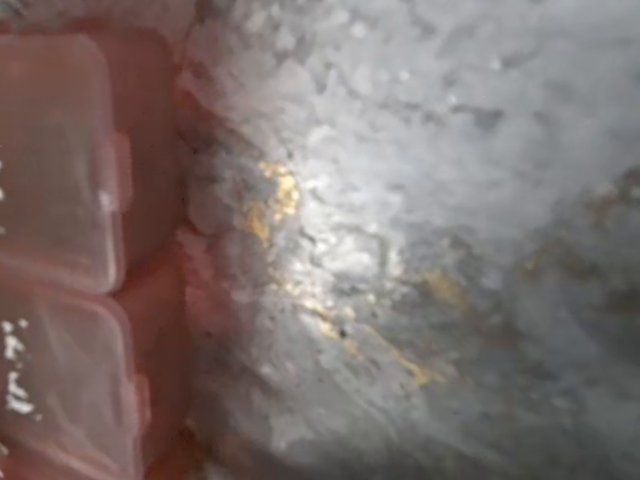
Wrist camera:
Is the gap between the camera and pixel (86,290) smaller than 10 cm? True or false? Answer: True
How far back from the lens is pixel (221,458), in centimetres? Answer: Roughly 10.3 cm
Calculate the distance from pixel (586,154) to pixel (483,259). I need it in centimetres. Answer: Roughly 1.4 cm
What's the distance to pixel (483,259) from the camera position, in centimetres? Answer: Roughly 7.7 cm
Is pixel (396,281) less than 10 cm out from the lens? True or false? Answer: True
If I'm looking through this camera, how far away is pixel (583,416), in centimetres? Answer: Roughly 7.9 cm
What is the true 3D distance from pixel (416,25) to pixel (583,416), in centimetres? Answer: Roughly 4.5 cm
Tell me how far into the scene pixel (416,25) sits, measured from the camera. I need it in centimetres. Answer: Roughly 7.1 cm
